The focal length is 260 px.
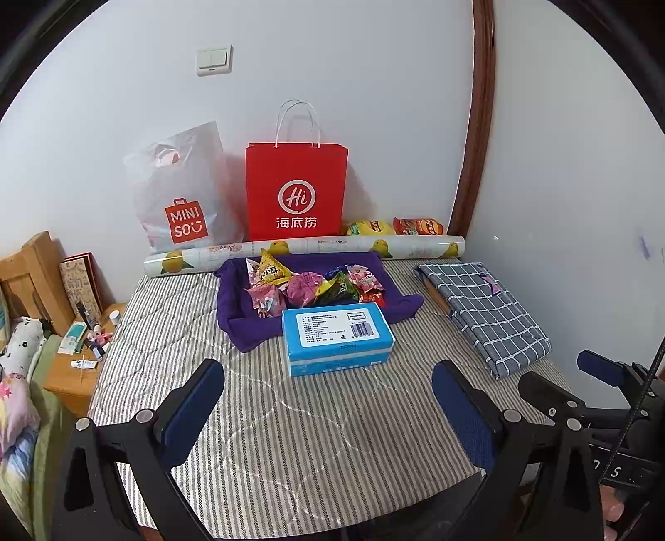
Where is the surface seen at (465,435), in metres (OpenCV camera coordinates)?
(0.050, 0.053, 0.073)

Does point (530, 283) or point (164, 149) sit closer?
point (164, 149)

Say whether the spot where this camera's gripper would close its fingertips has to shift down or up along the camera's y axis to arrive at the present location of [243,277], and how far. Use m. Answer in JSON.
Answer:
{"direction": "up", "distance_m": 0.061}

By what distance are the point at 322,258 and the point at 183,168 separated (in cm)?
37.2

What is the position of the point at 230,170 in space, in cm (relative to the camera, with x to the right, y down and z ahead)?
(-25.5, -31.0, 58.2)

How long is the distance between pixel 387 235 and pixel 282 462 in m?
0.566

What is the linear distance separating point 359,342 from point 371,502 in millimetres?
222

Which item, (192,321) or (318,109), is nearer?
(192,321)

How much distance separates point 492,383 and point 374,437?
0.244 metres

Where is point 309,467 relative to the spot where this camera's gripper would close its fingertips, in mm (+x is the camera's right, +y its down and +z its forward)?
(-22, 181, 125)

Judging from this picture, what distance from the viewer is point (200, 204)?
1.568 ft

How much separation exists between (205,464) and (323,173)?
58.2 centimetres

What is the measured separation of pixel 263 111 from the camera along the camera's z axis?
1.684 feet

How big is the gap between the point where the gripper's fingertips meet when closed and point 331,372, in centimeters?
26.7

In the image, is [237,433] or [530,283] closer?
[237,433]

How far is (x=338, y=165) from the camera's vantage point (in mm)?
531

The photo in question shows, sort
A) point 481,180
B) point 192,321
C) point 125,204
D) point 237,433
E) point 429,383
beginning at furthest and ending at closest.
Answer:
point 481,180, point 125,204, point 192,321, point 429,383, point 237,433

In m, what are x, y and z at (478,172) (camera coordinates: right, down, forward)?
(0.511, -0.399, 0.693)

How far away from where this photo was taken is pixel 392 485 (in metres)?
0.239

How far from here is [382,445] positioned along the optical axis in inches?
11.23

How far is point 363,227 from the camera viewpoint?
69.9cm

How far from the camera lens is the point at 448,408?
0.089 m

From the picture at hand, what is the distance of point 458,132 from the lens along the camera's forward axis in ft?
2.132

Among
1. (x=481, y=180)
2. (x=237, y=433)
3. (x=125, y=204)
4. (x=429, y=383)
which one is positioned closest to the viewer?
(x=237, y=433)

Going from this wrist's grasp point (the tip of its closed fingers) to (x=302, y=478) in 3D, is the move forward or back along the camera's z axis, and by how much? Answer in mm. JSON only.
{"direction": "forward", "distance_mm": 112}

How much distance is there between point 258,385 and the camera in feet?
1.139

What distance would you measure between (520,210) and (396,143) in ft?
1.390
